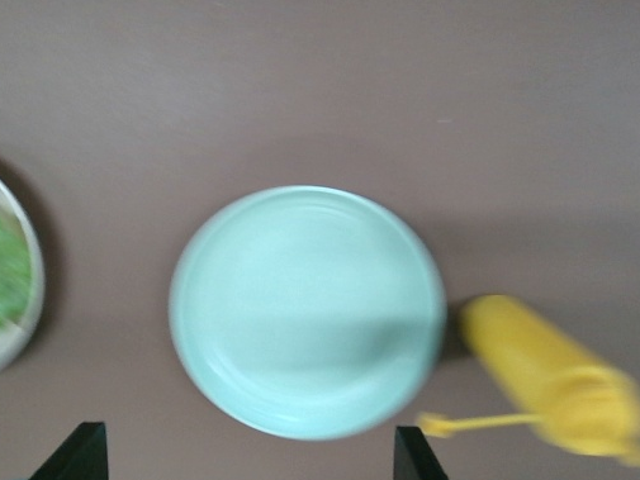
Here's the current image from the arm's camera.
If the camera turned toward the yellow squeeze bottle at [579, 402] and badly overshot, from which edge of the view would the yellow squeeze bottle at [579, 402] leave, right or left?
left
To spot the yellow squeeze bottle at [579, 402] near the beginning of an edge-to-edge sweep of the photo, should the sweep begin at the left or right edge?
right
